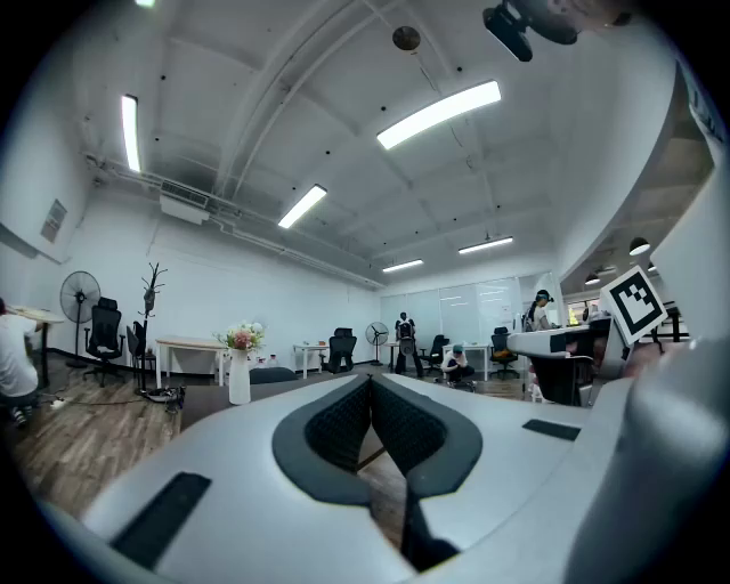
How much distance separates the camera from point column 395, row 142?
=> I'd say 1.33 m.
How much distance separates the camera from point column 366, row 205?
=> I'd say 3.42 m.
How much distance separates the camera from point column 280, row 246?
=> I'd say 3.14 m.
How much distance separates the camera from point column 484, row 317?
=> I'd say 3.84 m.
